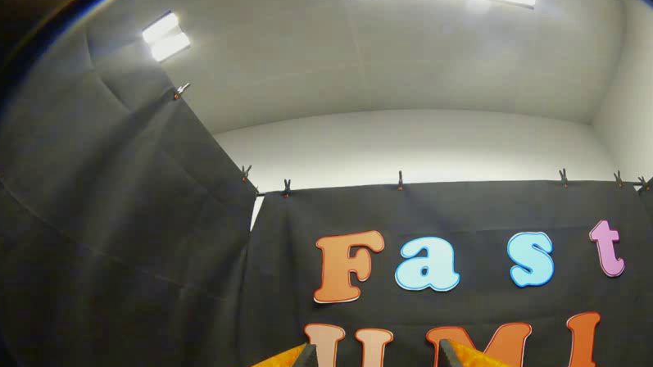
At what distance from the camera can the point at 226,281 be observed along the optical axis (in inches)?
36.97

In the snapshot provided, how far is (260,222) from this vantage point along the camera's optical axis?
1.19m

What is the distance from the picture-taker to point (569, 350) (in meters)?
0.34

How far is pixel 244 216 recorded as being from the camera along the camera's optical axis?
1.20 meters

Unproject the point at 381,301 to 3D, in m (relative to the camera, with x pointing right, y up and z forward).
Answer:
(0.169, -0.431, 0.738)

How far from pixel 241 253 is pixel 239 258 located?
0.03m

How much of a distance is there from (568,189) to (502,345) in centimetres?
75.3

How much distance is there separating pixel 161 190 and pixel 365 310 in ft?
2.72

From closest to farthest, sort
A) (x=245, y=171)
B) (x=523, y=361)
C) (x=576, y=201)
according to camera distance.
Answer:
(x=523, y=361)
(x=576, y=201)
(x=245, y=171)

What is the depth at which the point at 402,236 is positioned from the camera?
87.1 cm

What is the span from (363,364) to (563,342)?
65.5 cm

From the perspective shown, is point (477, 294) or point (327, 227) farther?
point (327, 227)

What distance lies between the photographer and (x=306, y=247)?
1006mm

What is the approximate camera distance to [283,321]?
0.83m

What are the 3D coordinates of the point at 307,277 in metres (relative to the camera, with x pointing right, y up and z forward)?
(-0.080, -0.395, 0.916)

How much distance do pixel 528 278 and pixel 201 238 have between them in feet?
3.78

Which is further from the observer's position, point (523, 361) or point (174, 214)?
point (174, 214)

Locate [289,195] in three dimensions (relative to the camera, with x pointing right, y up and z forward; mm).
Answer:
(-184, -63, 1280)

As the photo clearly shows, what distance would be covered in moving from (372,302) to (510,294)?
454 millimetres

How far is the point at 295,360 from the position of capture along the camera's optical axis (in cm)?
11.0

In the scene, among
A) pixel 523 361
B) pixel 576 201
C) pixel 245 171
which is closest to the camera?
pixel 523 361

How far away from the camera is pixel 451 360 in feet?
0.30
